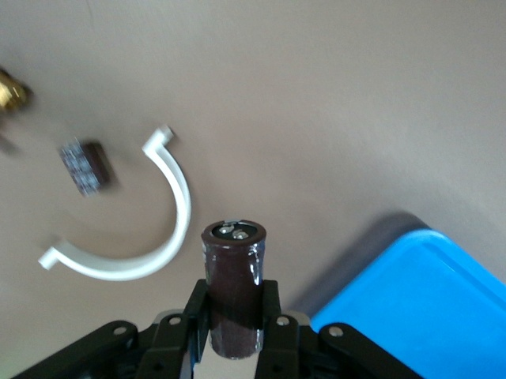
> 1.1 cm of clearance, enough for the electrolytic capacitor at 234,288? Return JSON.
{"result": false}
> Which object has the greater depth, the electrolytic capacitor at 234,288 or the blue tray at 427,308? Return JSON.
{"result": "blue tray"}
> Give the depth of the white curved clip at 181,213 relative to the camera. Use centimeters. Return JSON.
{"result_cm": 29.8}
